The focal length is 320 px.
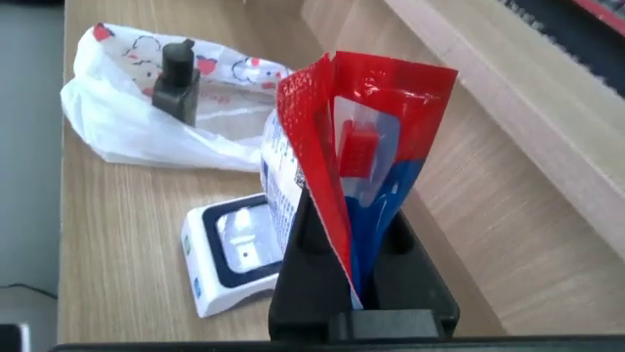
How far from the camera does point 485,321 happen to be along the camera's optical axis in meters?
0.414

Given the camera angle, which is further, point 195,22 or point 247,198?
point 195,22

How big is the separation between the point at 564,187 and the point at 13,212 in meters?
1.299

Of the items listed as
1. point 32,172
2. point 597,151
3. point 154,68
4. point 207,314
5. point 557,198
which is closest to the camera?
point 597,151

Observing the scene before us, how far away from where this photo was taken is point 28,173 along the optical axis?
102.9 cm

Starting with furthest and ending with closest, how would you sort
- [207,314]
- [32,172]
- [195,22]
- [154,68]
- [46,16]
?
[46,16] → [32,172] → [195,22] → [154,68] → [207,314]

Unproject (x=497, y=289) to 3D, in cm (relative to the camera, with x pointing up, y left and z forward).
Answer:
(-15.6, -24.8, 41.9)

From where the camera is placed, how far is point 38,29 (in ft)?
4.675

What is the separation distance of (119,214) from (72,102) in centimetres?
14.5

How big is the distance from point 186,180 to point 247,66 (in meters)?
0.213

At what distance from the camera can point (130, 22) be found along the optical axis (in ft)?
1.761

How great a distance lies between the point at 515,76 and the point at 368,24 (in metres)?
0.404

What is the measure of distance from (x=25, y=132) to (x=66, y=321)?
1195 mm

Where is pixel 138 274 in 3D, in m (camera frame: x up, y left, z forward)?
(-0.099, 0.169, 0.307)

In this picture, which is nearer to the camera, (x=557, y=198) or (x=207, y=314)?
(x=207, y=314)

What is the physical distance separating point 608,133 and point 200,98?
18.45 inches

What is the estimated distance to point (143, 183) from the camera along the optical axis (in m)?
0.367

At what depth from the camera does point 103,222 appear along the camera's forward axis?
12.80 inches

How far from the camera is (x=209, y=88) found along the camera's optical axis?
48.2 cm

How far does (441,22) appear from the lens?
0.270m

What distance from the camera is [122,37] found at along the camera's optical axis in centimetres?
38.5

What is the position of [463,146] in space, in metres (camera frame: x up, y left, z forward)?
(0.038, -0.214, 0.448)

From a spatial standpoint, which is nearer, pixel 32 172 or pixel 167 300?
pixel 167 300
